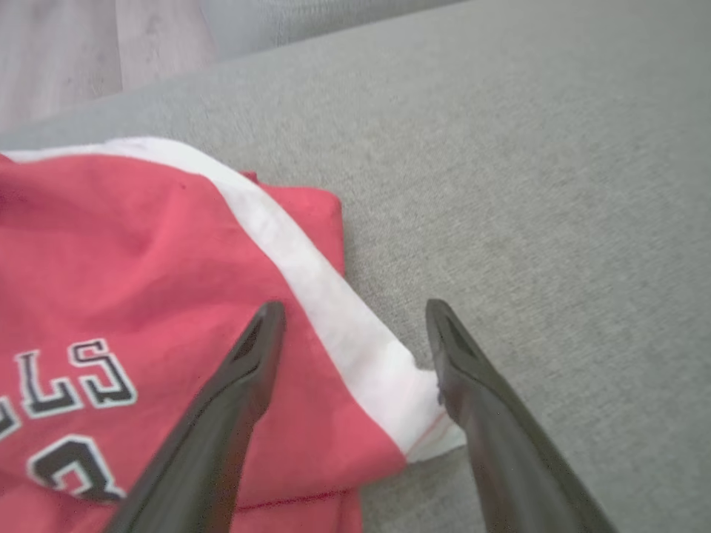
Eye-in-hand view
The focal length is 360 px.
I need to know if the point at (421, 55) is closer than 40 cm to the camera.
yes
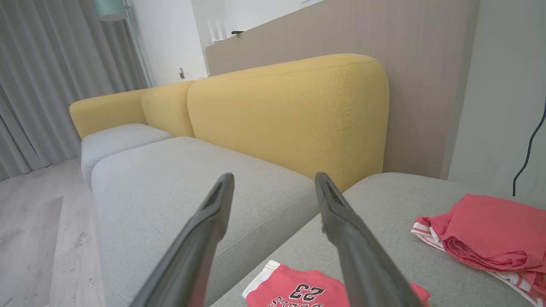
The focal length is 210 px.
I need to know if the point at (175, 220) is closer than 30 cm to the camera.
no
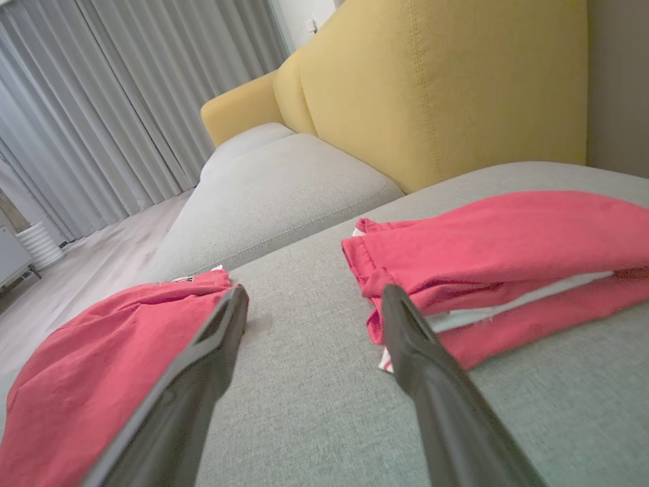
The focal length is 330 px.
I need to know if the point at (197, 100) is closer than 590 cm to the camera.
yes
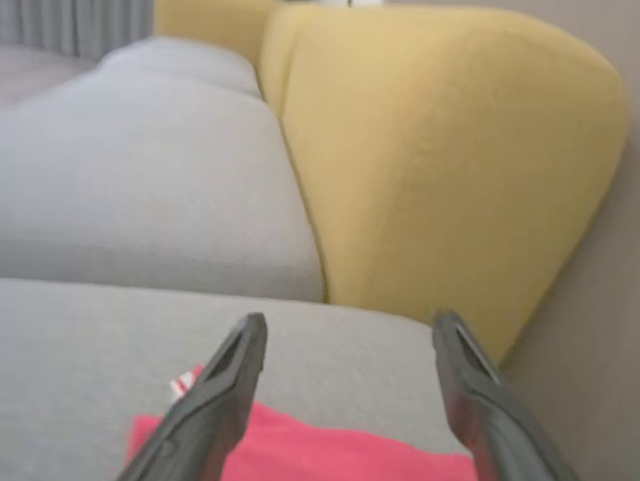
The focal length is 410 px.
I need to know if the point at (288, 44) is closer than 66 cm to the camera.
no
